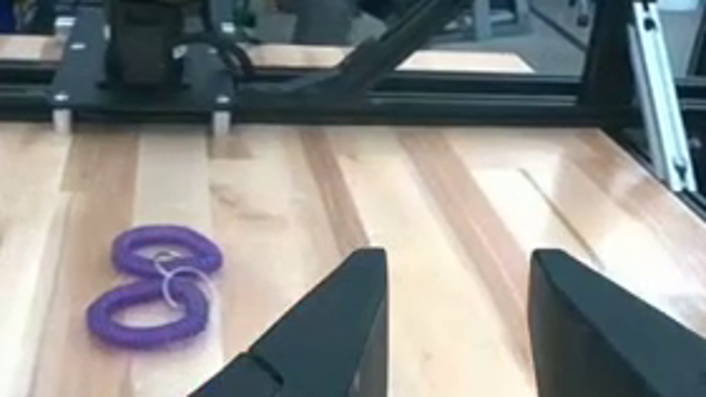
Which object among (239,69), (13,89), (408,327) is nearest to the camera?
(408,327)

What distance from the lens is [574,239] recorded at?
19.50 inches

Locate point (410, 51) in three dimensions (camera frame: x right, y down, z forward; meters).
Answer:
(0.046, -0.116, 0.631)

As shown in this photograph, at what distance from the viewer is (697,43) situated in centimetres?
329.5

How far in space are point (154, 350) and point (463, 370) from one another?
0.140m

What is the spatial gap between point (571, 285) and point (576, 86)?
617mm

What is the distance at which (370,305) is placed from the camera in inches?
3.45

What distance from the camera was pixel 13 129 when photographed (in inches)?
21.97

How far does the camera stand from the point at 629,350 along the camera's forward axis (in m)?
0.076

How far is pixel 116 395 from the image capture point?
0.346 metres

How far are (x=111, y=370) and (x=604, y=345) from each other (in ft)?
1.024

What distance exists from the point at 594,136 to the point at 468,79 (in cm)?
11.4

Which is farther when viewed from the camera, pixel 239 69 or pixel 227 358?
pixel 239 69

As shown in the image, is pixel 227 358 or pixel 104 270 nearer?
pixel 227 358

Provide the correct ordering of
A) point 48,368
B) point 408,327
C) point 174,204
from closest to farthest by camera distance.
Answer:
point 48,368 → point 408,327 → point 174,204

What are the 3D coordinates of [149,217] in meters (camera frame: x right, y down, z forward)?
(-0.116, 0.010, 0.474)

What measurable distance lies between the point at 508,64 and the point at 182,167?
1.167 feet

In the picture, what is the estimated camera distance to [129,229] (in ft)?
1.512

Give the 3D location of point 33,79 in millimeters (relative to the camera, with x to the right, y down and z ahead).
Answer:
(-233, -88, 601)

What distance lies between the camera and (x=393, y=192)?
531mm

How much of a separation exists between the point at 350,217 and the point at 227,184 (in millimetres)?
83

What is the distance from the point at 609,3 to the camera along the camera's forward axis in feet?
2.038

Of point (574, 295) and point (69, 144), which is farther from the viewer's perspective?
point (69, 144)
